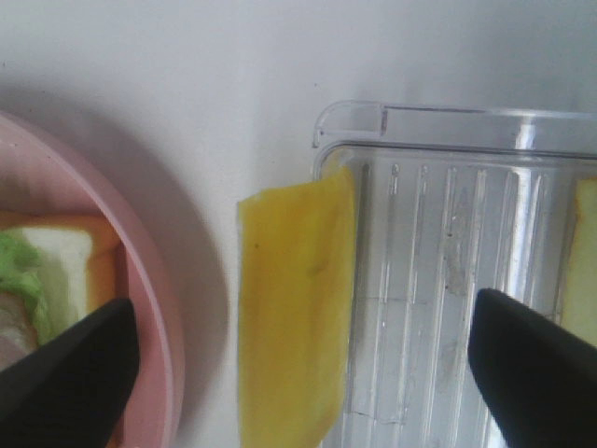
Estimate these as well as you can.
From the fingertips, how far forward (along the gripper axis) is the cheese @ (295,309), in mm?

approximately 11 millimetres

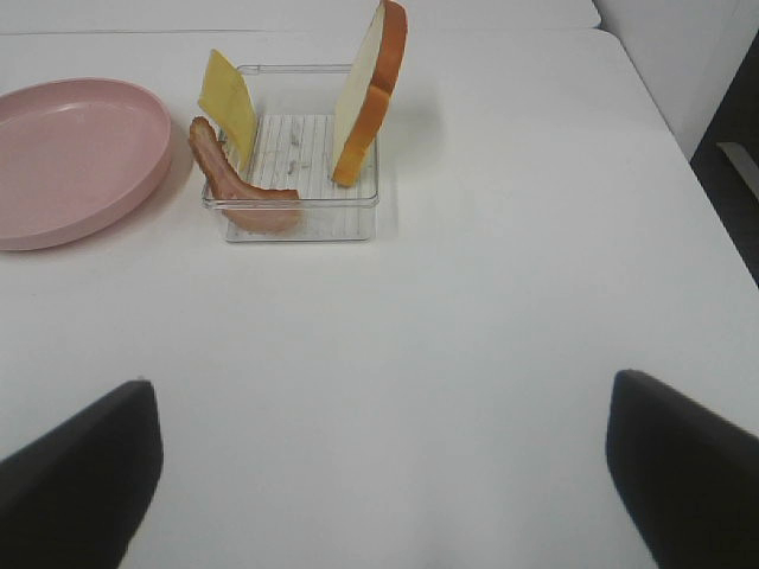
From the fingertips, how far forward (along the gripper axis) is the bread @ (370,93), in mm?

approximately 358 millimetres

